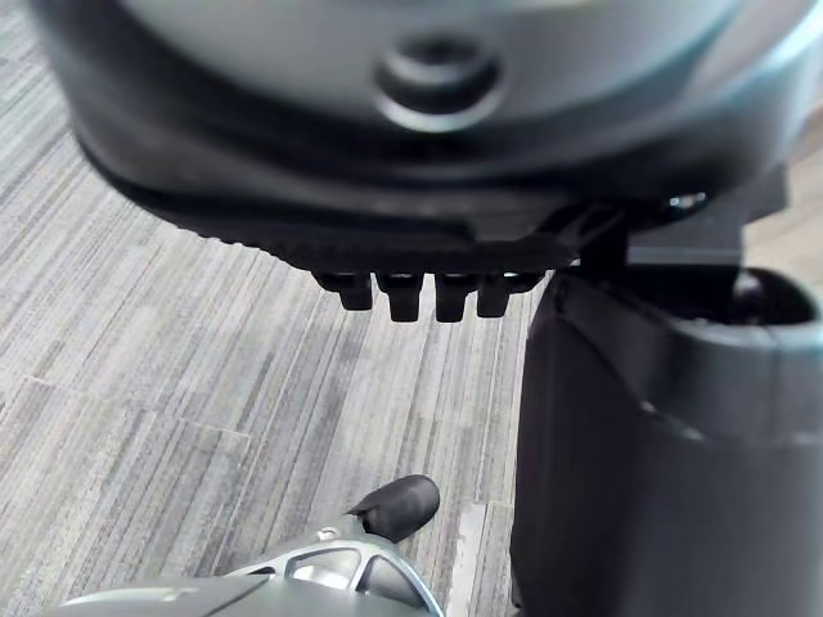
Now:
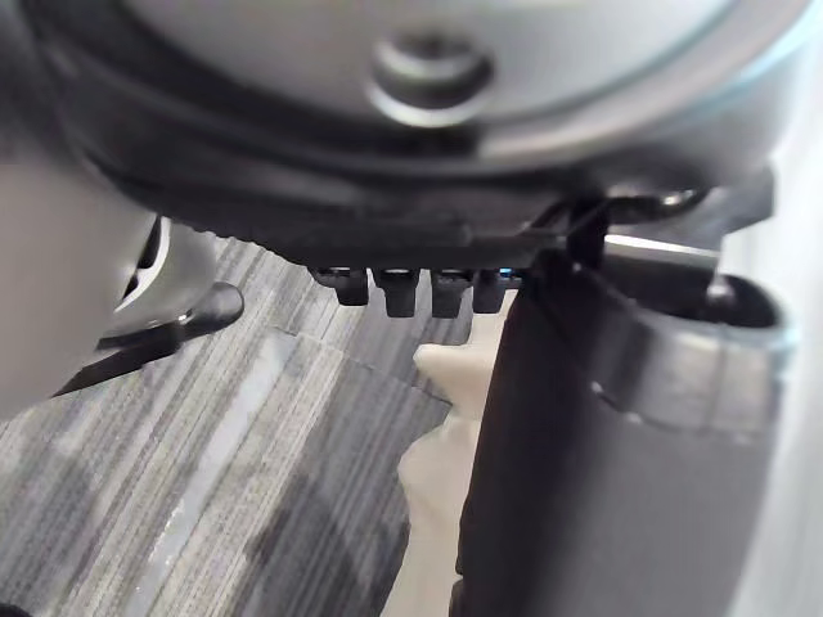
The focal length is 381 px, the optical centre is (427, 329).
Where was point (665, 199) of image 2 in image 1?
moved
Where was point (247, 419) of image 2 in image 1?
[465, 583]
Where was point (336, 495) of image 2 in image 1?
out of view
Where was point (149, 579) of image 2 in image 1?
out of view
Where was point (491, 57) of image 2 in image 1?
moved
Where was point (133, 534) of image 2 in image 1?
out of view
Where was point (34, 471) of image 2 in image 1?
out of view
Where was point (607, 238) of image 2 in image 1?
moved
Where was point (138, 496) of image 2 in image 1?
out of view
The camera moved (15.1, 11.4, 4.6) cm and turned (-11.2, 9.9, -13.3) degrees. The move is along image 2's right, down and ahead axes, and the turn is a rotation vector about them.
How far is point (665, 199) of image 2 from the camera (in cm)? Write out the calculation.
Same point in image 1: it moved, so can't triangulate
Estimated depth ≈ 5.3 cm
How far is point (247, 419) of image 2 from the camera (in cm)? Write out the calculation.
Same point in image 1: (465, 583)
Lens distortion: small
With the camera's turn undone = (465, 583) rotated by (11.2, -9.9, 13.3) degrees = (353, 483)
Shift in x = 353 − 247 = 106 px
Pixels from centre = 353 − 427 = -74 px
Depth = (focal length × move right − pixels from centre × move ahead) ÷ shift = (381 × 15.1 − (-74) × 4.6) ÷ 106 = (5753.1 − (-340.4)) ÷ 106 = 6093.5 ÷ 106 = 57.5 cm
